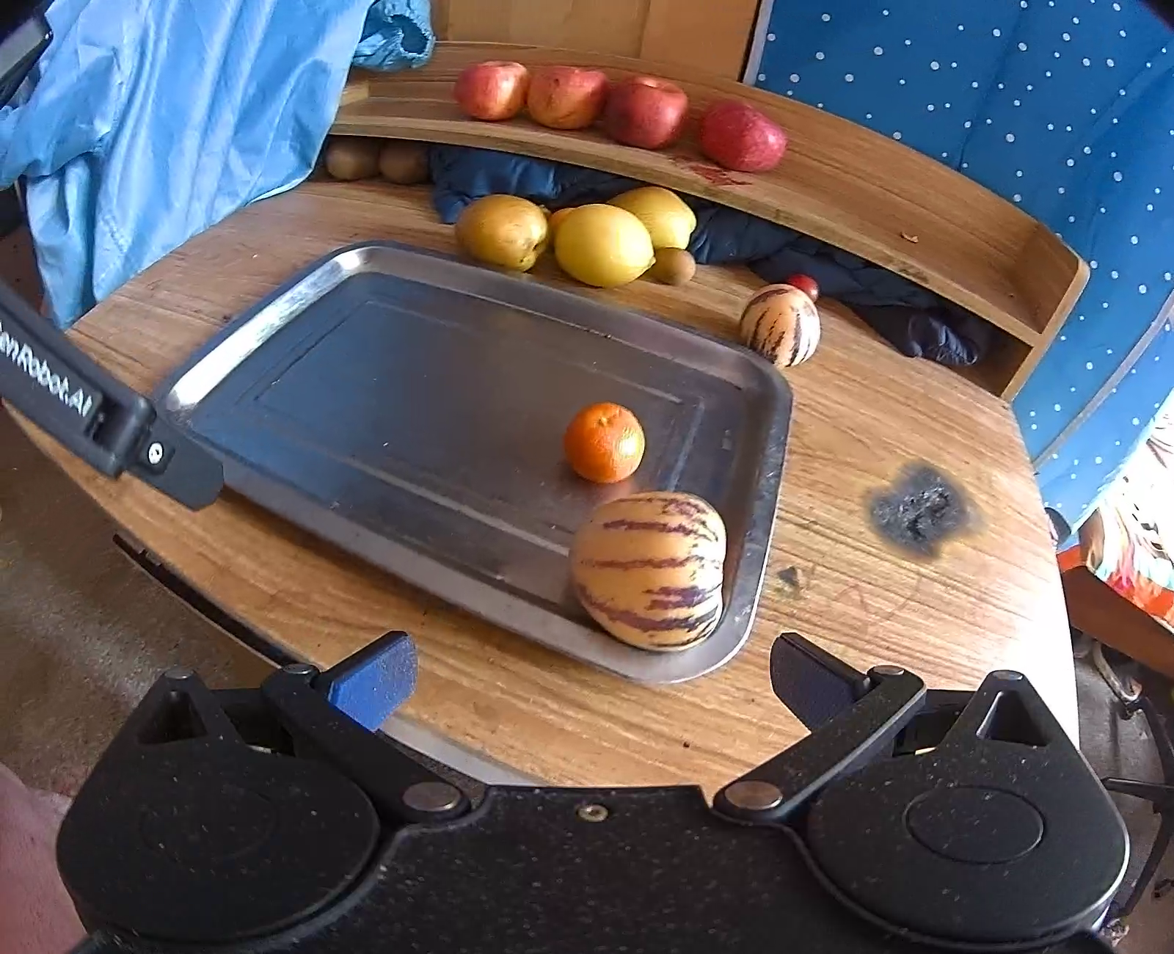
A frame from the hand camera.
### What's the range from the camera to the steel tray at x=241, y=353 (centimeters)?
25.6 centimeters

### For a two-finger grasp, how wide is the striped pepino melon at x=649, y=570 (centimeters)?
4.9 centimeters

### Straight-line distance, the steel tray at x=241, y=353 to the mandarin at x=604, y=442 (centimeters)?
21.6 centimeters

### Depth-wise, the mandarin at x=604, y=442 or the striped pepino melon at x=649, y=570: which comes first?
the striped pepino melon

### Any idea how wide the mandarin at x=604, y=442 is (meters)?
0.034 meters

